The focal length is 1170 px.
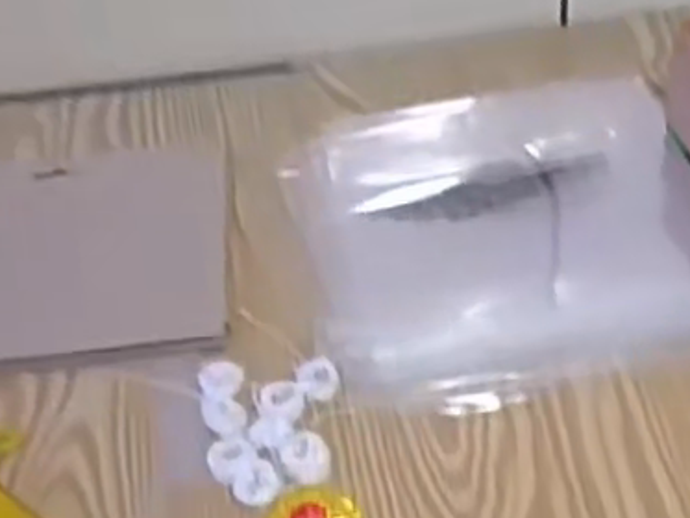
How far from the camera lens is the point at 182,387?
55.3 centimetres

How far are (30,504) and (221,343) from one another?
0.125 m

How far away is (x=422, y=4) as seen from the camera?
0.783 m

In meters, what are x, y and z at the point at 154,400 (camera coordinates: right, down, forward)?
(-0.089, 0.067, 0.550)

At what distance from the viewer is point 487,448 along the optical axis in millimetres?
509

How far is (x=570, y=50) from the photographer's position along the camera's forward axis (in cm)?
81.9

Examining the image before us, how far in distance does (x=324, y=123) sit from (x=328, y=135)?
11 mm

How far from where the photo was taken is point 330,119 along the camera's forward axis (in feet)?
2.411

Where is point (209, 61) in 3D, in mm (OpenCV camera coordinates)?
(-90, -131, 803)

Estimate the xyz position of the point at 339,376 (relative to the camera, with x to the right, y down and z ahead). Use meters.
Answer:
(-0.002, 0.055, 0.545)

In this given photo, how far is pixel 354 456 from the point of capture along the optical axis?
20.16 inches

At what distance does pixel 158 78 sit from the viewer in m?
0.802

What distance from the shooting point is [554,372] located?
549 mm

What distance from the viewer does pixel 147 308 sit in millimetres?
615
